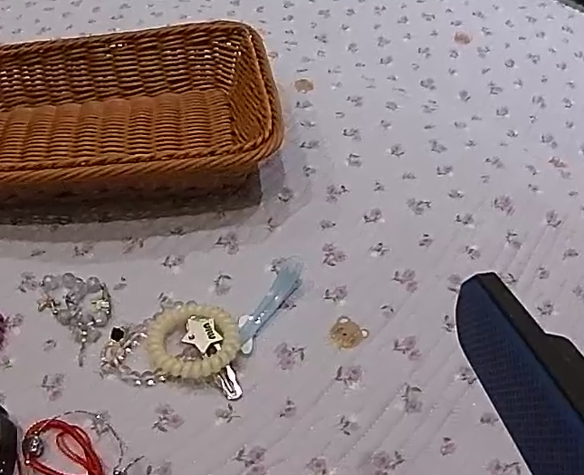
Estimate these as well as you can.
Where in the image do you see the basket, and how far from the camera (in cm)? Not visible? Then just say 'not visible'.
column 94, row 120, 46.1 cm
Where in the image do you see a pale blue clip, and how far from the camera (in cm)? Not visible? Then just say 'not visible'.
column 273, row 296, 35.8 cm
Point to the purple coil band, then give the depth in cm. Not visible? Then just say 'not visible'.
not visible
